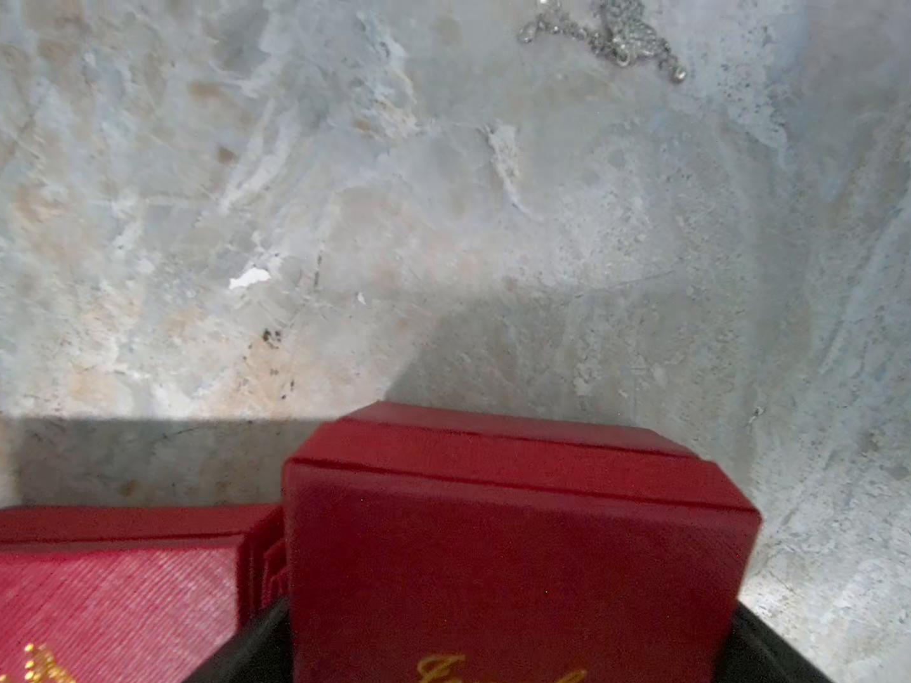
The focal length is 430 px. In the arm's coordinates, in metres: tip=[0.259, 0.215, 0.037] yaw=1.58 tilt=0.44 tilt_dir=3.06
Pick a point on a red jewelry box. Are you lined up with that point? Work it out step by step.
Red jewelry box: at (518, 561)
Where the gripper would land: (496, 620)
Gap right in the image ≈ 0.003 m
Gap up in the image ≈ 0.020 m
Image right, in the arm's axes = (cos(yaw), sin(yaw)) = (cos(1.58), sin(1.58)) = (-0.009, 1.000)
Image up, in the arm's axes = (-sin(yaw), cos(yaw)) = (-1.000, -0.009)
Move = gap right × image right + gap up × image up = 0.003 × (-0.009, 1.000) + 0.020 × (-1.000, -0.009) = (-0.020, 0.003) m
New position = tip + move = (0.259, 0.215) + (-0.020, 0.003) = (0.239, 0.218) m
Distance to move = √((-0.020)² + 0.003²) = 0.02022 m
Lined up (within 0.02 m)? 0.02022 ≥ 0.02, so no
